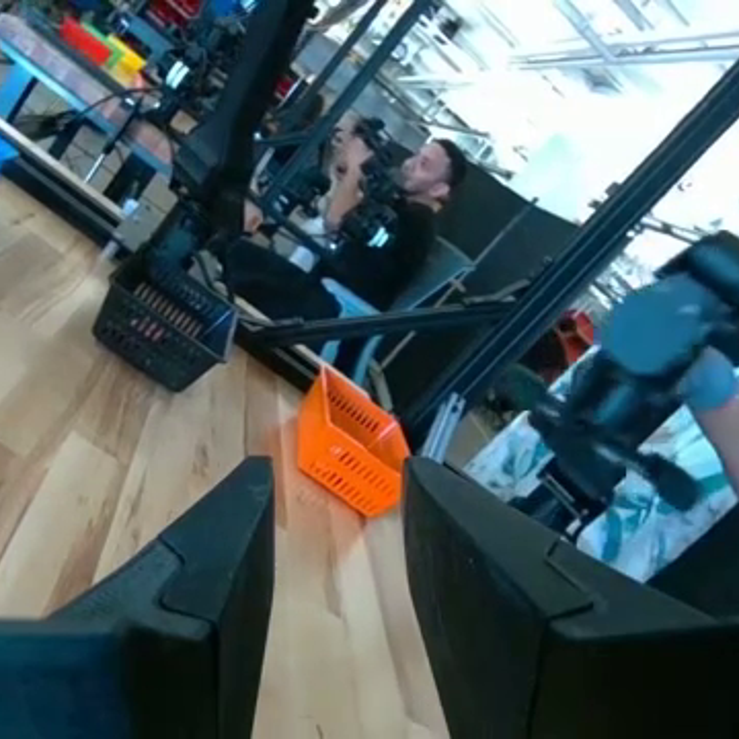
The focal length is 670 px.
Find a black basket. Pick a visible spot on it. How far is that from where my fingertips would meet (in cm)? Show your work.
Where the fingertips would meet: at (347, 491), depth ≈ 11.0 cm
Black basket: at (165, 325), depth ≈ 52.7 cm
Ahead = object depth - fingertip depth = 52.7 - 11.0 = 41.7 cm
Right of the fingertips ≈ -10.6 cm
Down from the fingertips ≈ -5.8 cm
Straight-line distance = sqrt(ahead^2 + right^2 + down^2) = sqrt(41.7^2 + (-10.6)^2 + (-5.8)^2) = 43.4 cm
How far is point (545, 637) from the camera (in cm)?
6.0
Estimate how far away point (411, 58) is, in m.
4.36
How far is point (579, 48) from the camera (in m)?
4.00
